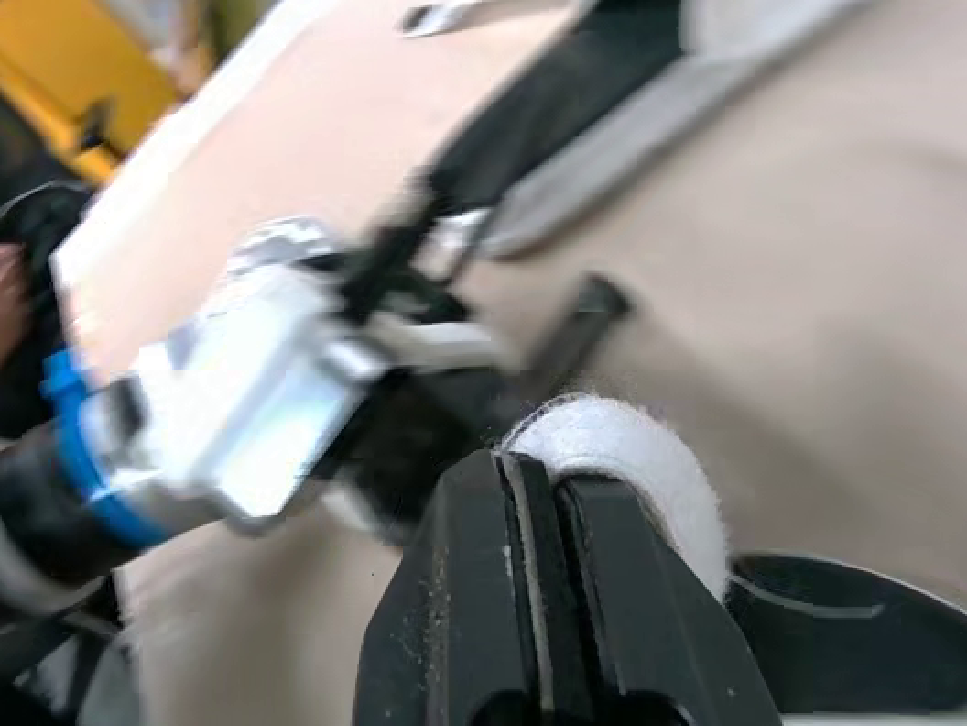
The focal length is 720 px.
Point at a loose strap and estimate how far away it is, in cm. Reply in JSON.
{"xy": [636, 464], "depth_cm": 9.1}
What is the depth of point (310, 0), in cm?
67.1
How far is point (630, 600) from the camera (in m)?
0.064
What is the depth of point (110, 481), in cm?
23.1
